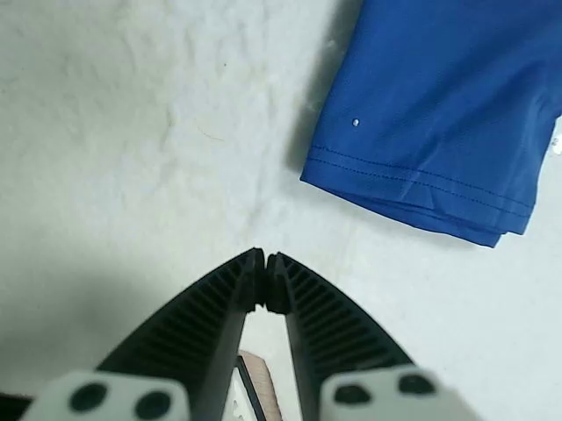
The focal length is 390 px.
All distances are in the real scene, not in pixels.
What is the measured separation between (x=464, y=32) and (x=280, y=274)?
177 millimetres

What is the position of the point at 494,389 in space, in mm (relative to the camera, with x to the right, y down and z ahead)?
(144, 126, 280)

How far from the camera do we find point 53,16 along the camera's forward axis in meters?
0.21

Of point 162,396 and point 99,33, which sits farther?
point 99,33

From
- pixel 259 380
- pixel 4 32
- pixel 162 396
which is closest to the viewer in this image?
pixel 162 396

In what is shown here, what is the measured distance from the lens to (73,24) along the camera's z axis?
0.692 feet

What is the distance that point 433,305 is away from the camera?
26.3 cm

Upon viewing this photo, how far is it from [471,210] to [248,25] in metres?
0.16

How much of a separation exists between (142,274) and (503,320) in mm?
239

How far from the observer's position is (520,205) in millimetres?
228

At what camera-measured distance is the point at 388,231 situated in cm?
25.1

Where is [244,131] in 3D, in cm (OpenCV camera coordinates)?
(-2.7, -4.6, 23.0)

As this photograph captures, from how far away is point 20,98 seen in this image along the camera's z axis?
21.4cm

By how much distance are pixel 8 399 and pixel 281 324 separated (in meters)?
0.17

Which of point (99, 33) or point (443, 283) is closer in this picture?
point (99, 33)

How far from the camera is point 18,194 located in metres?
0.22

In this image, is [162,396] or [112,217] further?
[112,217]

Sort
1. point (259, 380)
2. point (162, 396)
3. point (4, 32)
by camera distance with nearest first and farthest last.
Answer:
point (162, 396), point (4, 32), point (259, 380)

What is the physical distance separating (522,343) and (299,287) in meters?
0.24

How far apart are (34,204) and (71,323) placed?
0.07 m

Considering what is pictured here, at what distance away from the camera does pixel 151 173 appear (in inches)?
9.01

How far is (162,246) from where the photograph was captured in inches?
9.31

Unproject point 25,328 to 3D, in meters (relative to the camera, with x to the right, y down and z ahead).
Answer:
(-0.158, 0.070, 0.235)
